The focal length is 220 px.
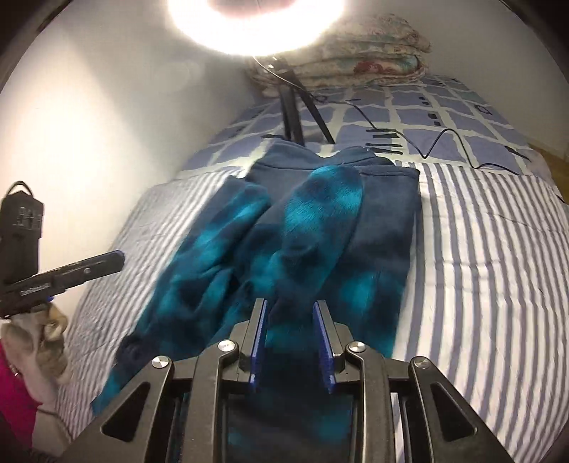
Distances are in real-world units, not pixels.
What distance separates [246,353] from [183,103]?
0.73m

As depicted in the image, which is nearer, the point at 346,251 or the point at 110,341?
the point at 346,251

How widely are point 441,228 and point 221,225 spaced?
24.9cm

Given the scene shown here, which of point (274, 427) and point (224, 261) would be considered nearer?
point (274, 427)

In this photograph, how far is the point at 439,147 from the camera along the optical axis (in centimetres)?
28.3

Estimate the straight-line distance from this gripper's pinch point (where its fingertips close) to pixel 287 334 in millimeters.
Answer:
24

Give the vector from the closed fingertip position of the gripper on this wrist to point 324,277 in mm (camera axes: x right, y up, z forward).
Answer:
(29, 14, 25)

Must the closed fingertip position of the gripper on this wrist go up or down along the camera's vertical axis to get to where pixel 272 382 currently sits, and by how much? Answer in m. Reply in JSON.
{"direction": "down", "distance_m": 0.057}

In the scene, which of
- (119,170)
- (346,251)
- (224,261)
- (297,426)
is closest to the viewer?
(297,426)

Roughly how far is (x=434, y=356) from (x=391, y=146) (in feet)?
1.10

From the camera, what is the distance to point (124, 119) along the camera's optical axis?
0.39 metres

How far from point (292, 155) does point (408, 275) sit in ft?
0.85

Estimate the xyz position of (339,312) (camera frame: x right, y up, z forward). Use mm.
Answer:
(40, -47, 147)

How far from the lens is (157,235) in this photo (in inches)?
13.91

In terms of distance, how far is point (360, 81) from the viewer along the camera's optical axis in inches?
24.65

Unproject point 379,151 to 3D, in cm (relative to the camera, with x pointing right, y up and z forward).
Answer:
(16.6, 16.2, 32.7)

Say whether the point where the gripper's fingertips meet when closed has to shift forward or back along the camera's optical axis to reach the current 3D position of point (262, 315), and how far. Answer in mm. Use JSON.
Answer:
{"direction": "back", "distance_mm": 27}

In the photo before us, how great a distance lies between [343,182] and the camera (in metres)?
0.20

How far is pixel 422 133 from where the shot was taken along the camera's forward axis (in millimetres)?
324

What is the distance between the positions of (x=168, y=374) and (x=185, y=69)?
2.587 ft

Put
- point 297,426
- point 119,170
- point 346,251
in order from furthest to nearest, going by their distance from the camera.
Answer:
point 119,170, point 346,251, point 297,426

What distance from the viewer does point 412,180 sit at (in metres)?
0.21

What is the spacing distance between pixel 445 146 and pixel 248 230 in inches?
14.39

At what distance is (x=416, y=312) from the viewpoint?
152mm

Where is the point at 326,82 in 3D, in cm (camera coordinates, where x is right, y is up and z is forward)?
(17.7, 65.1, 68.9)

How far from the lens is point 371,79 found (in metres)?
0.60

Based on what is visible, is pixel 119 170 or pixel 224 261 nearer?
pixel 224 261
